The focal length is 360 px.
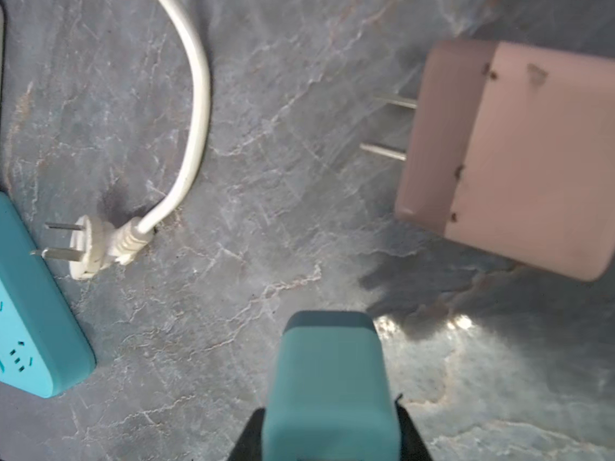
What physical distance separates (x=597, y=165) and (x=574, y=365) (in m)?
0.062

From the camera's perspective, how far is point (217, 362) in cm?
19.6

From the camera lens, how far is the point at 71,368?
0.861 ft

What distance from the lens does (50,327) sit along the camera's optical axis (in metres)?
0.266

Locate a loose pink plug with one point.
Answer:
[538,156]

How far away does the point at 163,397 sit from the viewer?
0.780 ft

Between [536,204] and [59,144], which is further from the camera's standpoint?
[59,144]

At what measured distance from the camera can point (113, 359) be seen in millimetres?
263

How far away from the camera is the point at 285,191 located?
0.469 feet

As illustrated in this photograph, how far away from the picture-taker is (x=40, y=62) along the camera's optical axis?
0.212 meters

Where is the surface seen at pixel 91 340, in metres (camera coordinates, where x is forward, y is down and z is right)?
(0.274, 0.075, -0.158)

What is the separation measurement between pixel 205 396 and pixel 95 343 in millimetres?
115

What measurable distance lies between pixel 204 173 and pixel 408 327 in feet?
0.345

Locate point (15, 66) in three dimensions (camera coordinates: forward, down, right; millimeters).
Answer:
(227, -93, -176)

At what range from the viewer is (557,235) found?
0.243 feet

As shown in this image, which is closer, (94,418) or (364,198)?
(364,198)

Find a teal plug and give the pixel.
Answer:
(326,370)

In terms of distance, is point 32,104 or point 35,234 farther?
point 35,234

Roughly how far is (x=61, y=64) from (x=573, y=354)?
258 mm
